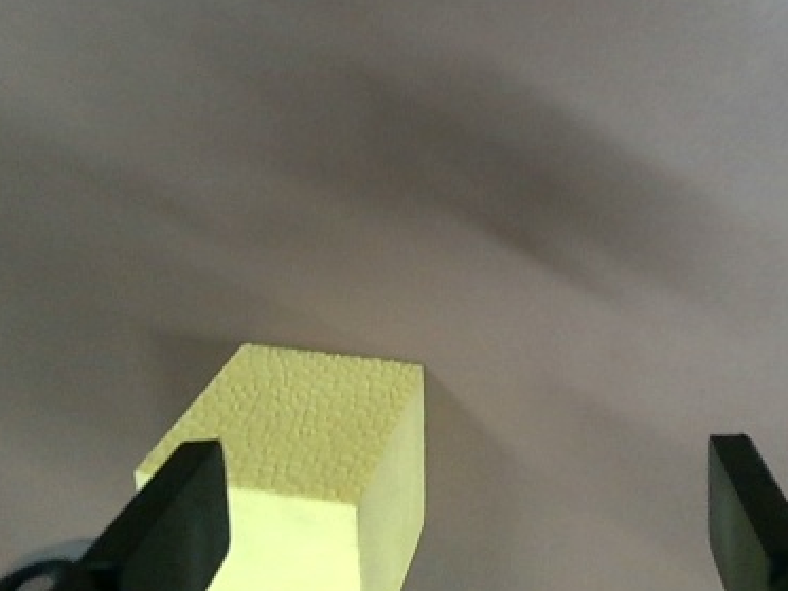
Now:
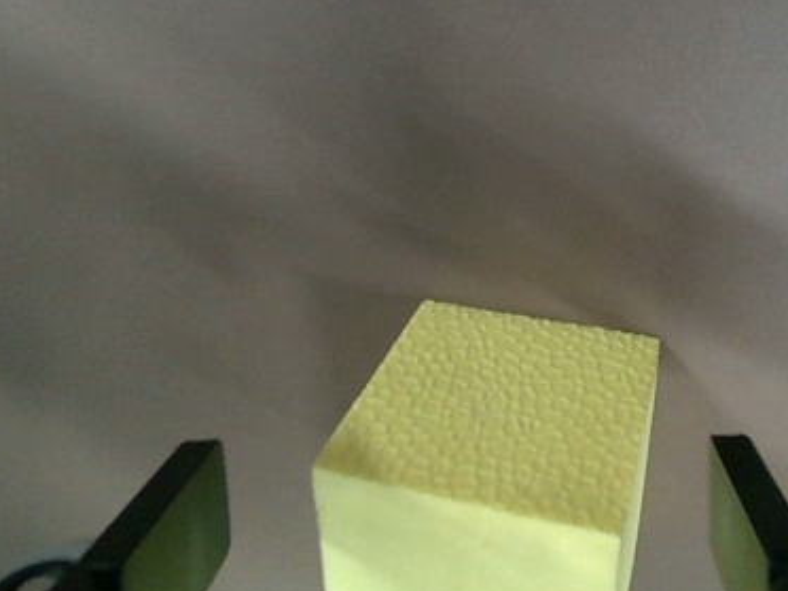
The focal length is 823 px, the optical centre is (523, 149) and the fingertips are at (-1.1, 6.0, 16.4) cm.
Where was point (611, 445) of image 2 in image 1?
[364, 444]
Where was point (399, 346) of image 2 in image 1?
[217, 380]
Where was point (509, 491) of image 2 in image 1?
[281, 480]
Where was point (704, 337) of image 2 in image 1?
[458, 363]
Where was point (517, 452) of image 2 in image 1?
[294, 452]
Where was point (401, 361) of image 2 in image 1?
[217, 391]
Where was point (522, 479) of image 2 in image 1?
[293, 471]
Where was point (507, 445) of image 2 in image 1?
[287, 448]
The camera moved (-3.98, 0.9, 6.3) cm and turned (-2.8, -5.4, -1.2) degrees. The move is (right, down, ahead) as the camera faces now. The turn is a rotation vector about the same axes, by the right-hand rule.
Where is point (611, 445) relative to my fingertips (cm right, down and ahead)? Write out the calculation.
Match in image 1: (364, 444)
Lens distortion: small
With the camera's turn undone = (364, 444) rotated by (2.8, 5.4, 1.2) degrees = (440, 393)
Shift in x = 440 - 611 = -171 px
Pixels from centre = 440 - 523 = -83 px
Depth = (focal length · move right - pixels from centre · move ahead) / shift = (823 · (-3.98) - (-83) · 6.3) / (-171) = (-3275.54 - (-522.9)) / (-171) = -2752.64 / (-171) = 16.1 cm
Right of the camera = (x - centre x) · depth / focal length = (611 - 523) · 16.1 / 823 = 1.7 cm
Down from the camera = (y - centre y) · depth / focal length = (445 - 149) · 16.1 / 823 = 5.8 cm
Offset = (right, down, depth) - fingertips = (1.7, 5.8, 16.1) - (-1.1, 6.0, 16.4) = (2.8, -0.2, -0.3) cm
Would closing now pinch that exact spot? maybe
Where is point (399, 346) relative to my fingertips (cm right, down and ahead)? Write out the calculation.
Match in image 1: (217, 380)
Lens distortion: small
With the camera's turn undone = (217, 380) rotated by (2.8, 5.4, 1.2) degrees = (302, 326)
Shift in x = 302 - 399 = -97 px
Pixels from centre = 302 - 523 = -221 px
Depth = (focal length · move right - pixels from centre · move ahead) / shift = (823 · (-3.98) - (-221) · 6.3) / (-97) = (-3275.54 - (-1392.3)) / (-97) = -1883.24 / (-97) = 19.4 cm
Right of the camera = (x - centre x) · depth / focal length = (399 - 523) · 19.4 / 823 = -2.9 cm
Down from the camera = (y - centre y) · depth / focal length = (346 - 149) · 19.4 / 823 = 4.6 cm
Offset = (right, down, depth) - fingertips = (-2.9, 4.6, 19.4) - (-1.1, 6.0, 16.4) = (-1.8, -1.4, 3.0) cm
Would closing now pinch that exact spot? no
